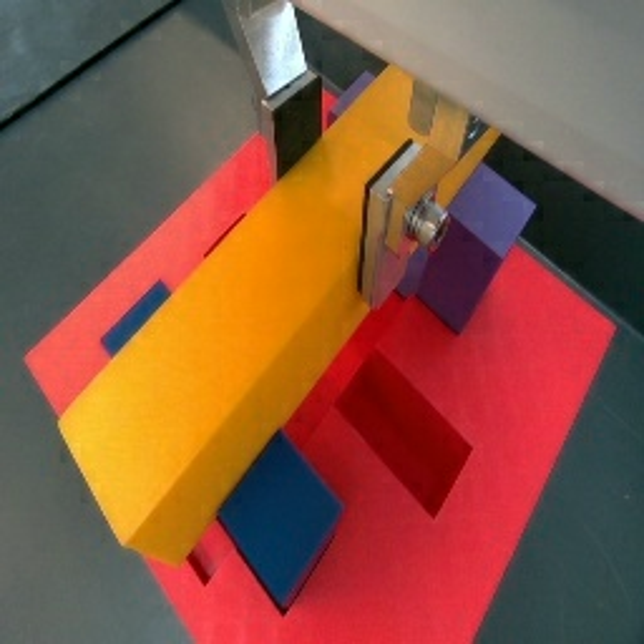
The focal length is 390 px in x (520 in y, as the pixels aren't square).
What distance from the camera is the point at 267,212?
13.2cm

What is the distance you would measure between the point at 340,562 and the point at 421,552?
36mm

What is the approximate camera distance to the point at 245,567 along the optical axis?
6.80 inches

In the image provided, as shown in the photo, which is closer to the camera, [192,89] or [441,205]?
[441,205]

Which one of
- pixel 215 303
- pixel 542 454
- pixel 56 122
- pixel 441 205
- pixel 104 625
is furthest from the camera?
pixel 56 122

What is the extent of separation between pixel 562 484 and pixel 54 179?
41.4 cm

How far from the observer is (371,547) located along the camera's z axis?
0.577 ft

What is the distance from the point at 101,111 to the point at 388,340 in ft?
1.023

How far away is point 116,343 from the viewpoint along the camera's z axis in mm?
150

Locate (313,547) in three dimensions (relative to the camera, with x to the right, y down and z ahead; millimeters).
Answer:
(-1, 55, 126)

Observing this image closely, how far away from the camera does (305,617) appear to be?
0.166 m

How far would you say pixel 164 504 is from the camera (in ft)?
0.327

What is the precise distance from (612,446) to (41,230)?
425 mm

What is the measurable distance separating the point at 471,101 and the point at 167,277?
7.72 inches

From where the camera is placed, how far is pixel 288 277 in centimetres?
12.3

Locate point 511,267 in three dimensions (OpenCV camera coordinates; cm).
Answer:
(11.6, -2.4, 23.0)

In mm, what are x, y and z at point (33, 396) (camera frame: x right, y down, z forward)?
(-186, 37, 257)

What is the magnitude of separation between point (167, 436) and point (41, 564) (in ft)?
0.608

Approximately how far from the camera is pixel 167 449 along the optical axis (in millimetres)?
102

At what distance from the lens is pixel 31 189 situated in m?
0.320

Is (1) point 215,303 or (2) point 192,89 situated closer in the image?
(1) point 215,303

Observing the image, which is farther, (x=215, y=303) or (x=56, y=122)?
(x=56, y=122)

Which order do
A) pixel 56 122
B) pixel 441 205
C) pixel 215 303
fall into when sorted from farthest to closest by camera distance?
pixel 56 122
pixel 441 205
pixel 215 303
